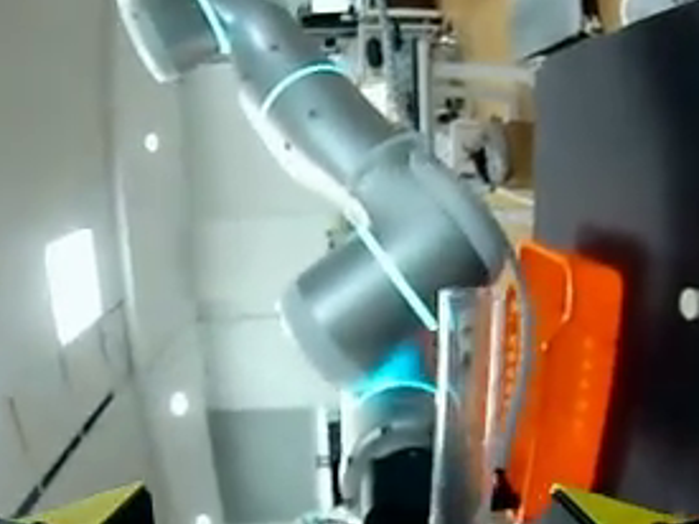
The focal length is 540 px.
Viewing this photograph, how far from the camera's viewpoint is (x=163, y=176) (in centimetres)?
456.8

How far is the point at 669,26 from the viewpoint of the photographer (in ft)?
1.19

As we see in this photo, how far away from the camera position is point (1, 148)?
7.377 feet

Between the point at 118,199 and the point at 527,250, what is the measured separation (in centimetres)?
358.7

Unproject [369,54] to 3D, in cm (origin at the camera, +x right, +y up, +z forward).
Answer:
(18.5, 187.6, 463.8)

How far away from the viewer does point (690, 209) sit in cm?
36.8

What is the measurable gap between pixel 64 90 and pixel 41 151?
19.63 inches

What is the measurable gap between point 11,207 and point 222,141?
9.630ft

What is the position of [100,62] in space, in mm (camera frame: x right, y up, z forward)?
(-1768, 1454, 3394)

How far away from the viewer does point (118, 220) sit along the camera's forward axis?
365.8 cm

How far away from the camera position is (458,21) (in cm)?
386.1

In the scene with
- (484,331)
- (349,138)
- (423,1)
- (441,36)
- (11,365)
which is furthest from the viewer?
(423,1)

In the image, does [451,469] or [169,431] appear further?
[169,431]

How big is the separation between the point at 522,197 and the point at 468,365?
2400 millimetres

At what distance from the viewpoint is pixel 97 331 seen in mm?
3314

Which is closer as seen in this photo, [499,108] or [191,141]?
[499,108]

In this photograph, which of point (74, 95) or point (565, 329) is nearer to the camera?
point (565, 329)

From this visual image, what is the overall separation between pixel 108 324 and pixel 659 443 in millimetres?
3680

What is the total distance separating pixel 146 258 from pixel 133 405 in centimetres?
116.9

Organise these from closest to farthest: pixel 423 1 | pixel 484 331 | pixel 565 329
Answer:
pixel 484 331
pixel 565 329
pixel 423 1

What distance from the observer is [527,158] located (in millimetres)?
2287

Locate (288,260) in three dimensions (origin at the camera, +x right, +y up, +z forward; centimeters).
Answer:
(-59.9, 1.3, 531.4)

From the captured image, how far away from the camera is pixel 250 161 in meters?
5.15
